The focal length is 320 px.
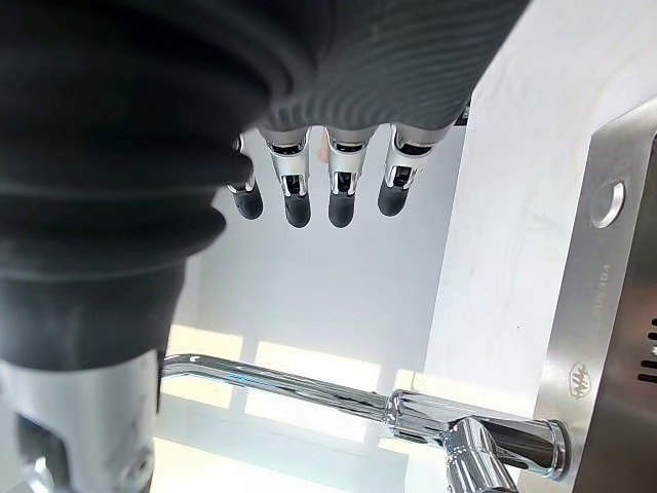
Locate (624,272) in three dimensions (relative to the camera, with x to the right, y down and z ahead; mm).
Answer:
(236, 8, 244)

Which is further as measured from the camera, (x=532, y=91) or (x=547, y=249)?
(x=532, y=91)

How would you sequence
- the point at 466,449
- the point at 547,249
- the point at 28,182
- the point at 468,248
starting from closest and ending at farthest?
the point at 28,182 → the point at 466,449 → the point at 547,249 → the point at 468,248

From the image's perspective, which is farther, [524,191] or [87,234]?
[524,191]

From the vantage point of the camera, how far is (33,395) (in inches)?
2.31

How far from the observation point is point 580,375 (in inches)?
10.74

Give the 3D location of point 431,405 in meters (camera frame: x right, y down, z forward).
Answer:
(0.108, 0.129, 0.294)

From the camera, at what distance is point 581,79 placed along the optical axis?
0.374 m

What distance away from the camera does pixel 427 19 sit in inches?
2.44

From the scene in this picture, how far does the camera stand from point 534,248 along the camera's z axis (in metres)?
0.422

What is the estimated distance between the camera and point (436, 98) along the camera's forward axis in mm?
82

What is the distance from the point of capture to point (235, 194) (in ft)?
0.646

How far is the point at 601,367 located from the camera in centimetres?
25.4

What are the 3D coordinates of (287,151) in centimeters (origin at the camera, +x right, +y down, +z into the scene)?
(-1.0, -4.7, 13.6)

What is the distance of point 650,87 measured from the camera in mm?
257

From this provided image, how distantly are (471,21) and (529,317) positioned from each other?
0.440m

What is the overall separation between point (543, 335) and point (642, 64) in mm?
273

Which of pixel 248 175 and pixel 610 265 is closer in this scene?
pixel 248 175

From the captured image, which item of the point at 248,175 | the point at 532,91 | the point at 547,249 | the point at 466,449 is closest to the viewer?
the point at 248,175

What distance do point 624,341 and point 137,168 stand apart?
33.8 centimetres

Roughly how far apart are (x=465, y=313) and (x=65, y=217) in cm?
74.2

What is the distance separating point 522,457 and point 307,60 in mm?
328

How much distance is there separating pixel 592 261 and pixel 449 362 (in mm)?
562
